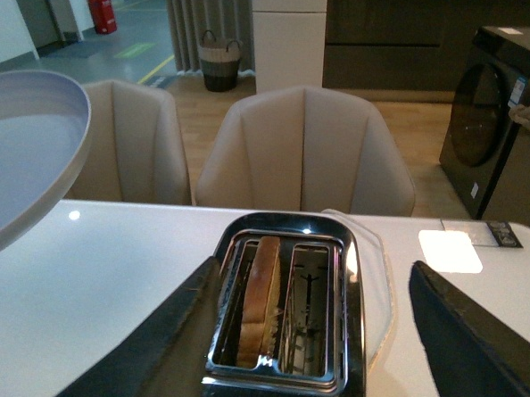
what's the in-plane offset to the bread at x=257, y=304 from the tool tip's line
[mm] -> 31 left, 153 down
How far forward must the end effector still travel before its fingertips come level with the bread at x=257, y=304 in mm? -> 127
